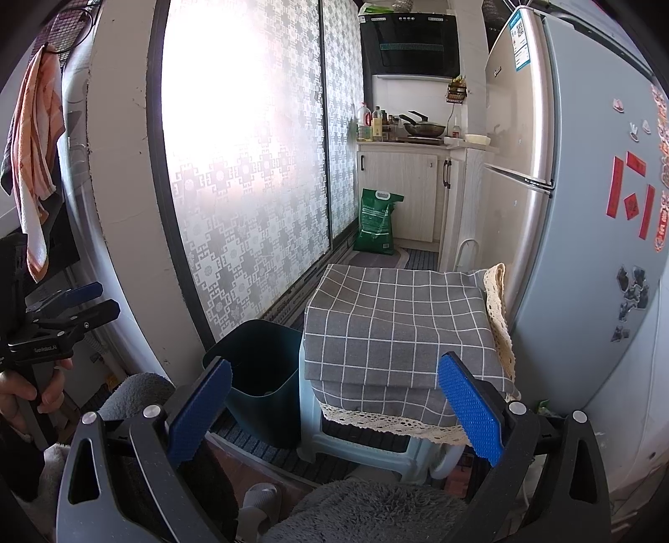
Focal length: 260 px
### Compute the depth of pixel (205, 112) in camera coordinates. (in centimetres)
Close to 48.8 cm.

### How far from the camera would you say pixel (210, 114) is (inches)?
Pixel (210, 114) sits about 19.8 in away.

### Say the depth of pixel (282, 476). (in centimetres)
It's 54.1 cm away.

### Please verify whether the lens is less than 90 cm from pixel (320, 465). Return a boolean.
true

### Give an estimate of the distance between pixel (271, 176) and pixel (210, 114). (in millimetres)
Approximately 345 mm.

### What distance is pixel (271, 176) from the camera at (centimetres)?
82.6 cm.

